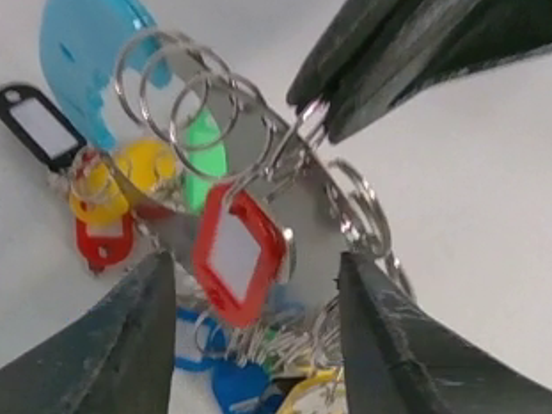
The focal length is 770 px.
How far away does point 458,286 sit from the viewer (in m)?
0.321

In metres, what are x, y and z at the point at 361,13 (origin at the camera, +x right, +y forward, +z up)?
(0.014, 0.127, 0.032)

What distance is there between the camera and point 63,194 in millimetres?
308

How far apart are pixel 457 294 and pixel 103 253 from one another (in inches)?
5.69

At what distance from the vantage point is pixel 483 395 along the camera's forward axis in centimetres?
8.2

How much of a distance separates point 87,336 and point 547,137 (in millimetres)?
313

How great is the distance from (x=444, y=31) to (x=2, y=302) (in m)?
0.210

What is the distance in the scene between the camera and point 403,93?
0.479ft

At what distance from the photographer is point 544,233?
34.1 cm

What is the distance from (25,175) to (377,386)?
0.245m

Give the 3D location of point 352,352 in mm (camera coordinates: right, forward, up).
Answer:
(13, 127, -24)

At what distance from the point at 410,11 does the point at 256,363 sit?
0.160 meters

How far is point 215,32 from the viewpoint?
0.365 m

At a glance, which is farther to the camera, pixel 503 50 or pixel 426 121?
pixel 426 121

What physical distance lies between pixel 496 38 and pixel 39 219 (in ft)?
0.678

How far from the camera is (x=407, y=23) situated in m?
0.129

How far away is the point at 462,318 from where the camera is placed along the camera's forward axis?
315 millimetres

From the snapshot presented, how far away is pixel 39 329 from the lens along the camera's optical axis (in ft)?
0.928

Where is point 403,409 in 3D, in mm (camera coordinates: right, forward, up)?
(13, 82, -21)
